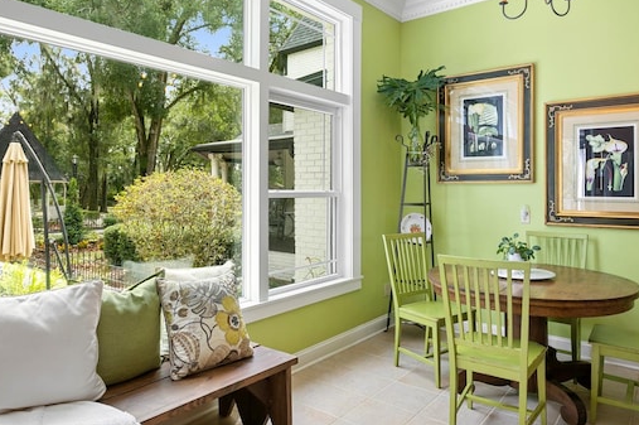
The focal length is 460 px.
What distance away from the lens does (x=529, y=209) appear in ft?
12.3

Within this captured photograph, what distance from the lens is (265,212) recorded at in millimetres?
3116

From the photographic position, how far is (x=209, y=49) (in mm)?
2807

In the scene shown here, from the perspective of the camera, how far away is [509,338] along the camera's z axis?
2.25 metres

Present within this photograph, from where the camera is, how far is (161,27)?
257 centimetres

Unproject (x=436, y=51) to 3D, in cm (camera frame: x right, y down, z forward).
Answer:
(108, -149, 417)

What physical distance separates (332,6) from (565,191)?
233 centimetres

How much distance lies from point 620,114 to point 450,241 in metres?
1.66

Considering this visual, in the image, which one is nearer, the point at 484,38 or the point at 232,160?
the point at 232,160

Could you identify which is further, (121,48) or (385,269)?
(385,269)

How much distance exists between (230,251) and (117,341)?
1.11m

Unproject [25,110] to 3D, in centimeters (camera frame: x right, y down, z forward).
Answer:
(-134, -47, 211)

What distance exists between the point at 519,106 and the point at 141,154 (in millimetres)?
2939

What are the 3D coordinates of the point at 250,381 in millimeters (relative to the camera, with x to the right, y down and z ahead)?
(-318, 774, 2166)

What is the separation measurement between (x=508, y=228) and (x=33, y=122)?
343 centimetres

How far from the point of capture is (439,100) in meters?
4.15

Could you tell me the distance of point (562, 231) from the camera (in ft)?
11.9

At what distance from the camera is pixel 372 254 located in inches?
164

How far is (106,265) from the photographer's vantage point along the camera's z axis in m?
2.48

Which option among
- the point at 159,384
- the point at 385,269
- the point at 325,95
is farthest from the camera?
the point at 385,269

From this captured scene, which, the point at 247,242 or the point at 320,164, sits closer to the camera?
the point at 247,242

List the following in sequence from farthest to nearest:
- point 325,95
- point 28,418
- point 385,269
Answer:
point 385,269 > point 325,95 > point 28,418

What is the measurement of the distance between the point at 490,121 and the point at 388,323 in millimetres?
2014
